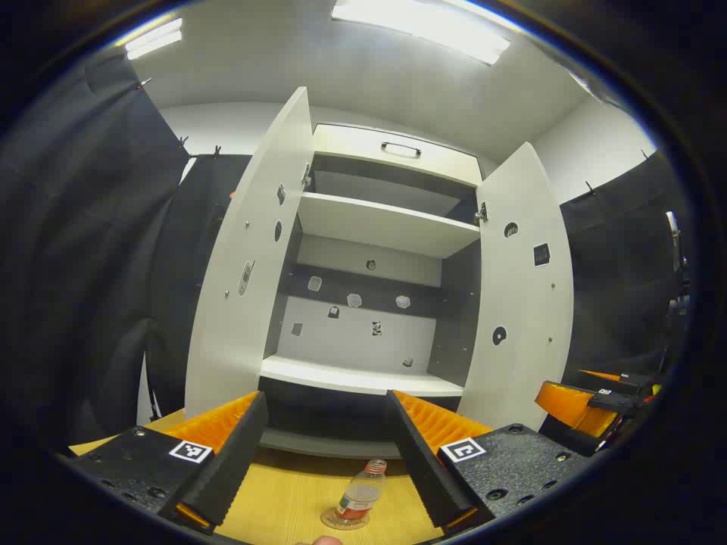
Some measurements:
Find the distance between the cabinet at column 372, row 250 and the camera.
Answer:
~80.0cm
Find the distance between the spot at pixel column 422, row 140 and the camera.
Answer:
~62.1cm
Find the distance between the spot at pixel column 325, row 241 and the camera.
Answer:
~78.6cm
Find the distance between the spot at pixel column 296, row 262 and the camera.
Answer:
~75.2cm
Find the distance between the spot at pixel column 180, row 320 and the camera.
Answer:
~80.3cm
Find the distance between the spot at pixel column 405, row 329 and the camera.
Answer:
~75.3cm
